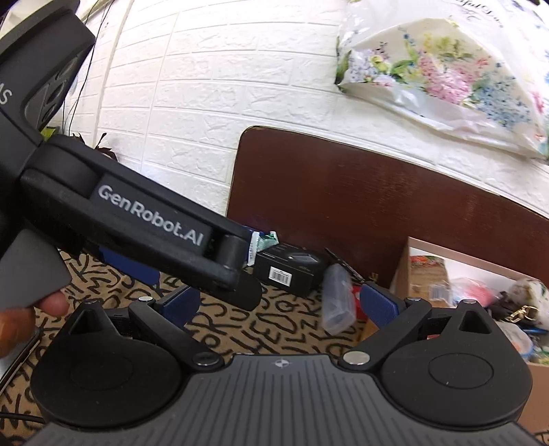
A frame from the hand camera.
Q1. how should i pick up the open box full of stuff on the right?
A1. keep it upright and support it from underneath so nothing spills out.

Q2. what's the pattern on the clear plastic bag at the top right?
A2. it has a floral print with pink, blue and yellow flowers and green leaves.

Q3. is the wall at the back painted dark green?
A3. no, the wall at the back is white.

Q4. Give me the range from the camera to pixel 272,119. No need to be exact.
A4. ~482 millimeters

